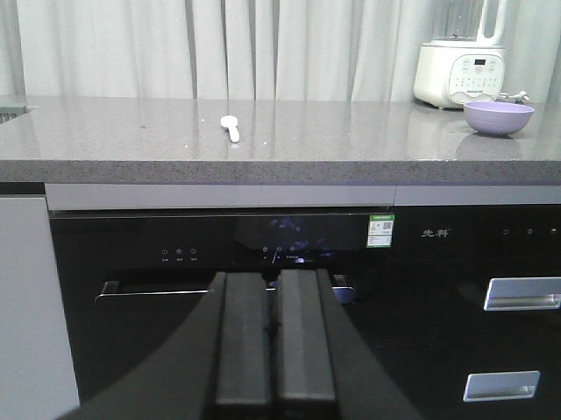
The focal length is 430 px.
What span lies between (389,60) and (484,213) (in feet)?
2.203

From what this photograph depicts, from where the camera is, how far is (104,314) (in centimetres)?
78.6

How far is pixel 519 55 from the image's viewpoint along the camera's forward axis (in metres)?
1.336

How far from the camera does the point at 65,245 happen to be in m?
0.737

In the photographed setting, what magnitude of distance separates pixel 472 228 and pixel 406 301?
0.615ft

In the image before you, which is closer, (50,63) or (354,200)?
(354,200)

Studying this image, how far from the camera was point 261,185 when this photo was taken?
73.9cm

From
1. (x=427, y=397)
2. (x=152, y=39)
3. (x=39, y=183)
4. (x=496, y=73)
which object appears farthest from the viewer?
(x=152, y=39)

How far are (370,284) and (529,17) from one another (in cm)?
102.2

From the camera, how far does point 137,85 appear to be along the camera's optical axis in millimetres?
1296

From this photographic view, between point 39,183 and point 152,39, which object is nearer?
point 39,183

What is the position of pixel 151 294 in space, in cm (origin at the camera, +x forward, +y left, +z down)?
(75.0, 20.6, 17.7)

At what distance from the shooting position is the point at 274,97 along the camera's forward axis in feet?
4.312

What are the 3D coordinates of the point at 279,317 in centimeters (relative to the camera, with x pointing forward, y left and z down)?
(9.4, -0.2, 2.7)

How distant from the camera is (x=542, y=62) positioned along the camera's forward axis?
1.335 meters

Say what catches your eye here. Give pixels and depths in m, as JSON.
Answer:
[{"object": "short pale blue-white plastic spoon", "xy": [230, 127], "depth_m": 0.863}]

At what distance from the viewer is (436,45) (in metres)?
1.167

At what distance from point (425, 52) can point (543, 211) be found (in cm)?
60.1
